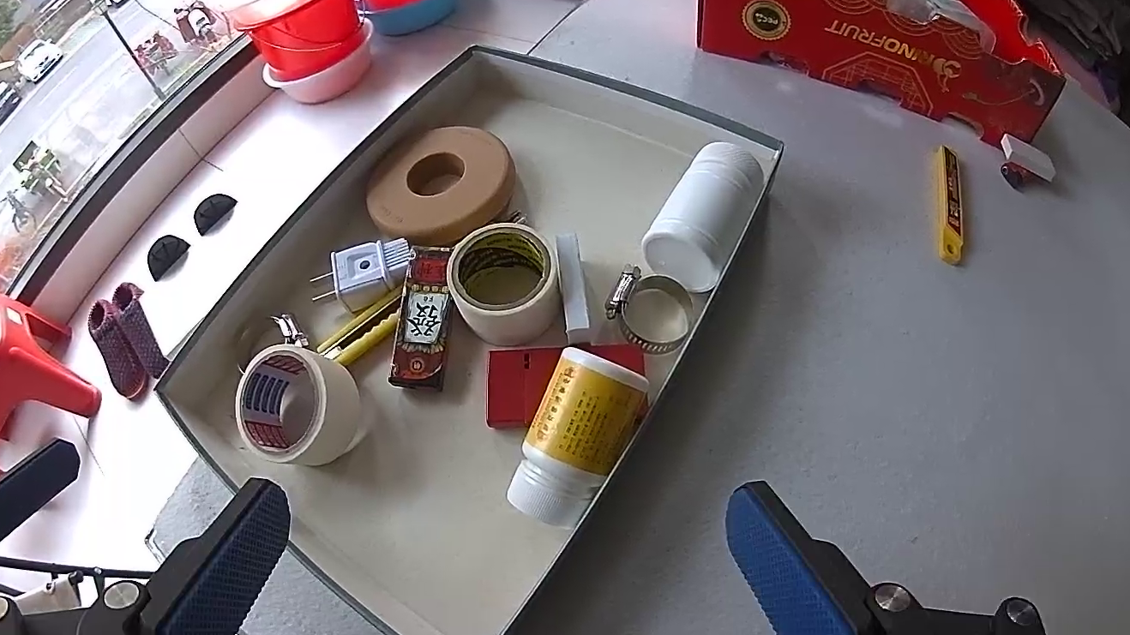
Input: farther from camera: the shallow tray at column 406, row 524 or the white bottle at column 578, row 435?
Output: shallow tray
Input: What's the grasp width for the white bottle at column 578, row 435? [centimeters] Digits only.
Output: 3.3
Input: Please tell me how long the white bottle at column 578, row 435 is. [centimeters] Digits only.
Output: 6.2
